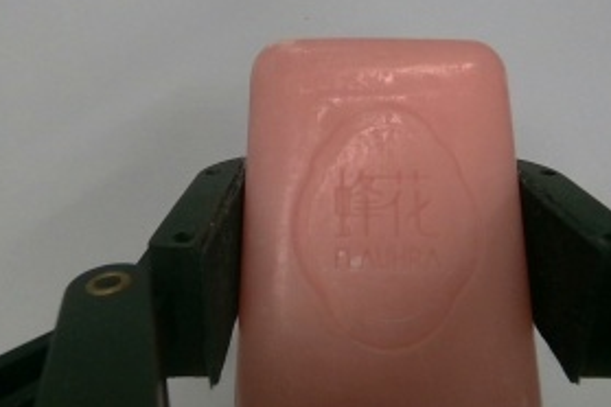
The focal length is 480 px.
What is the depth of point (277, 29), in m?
0.19
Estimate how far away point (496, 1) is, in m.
0.20
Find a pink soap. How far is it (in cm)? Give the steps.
Pixel: (386, 340)
Endpoints: (246, 234), (520, 234)
Apparent span = 520 − 246 = 274 px
Real span ≈ 4.8 cm
Depth = focal length × real span ÷ apparent span = 480 × 4.8 ÷ 274 = 8.4 cm
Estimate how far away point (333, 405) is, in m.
0.07
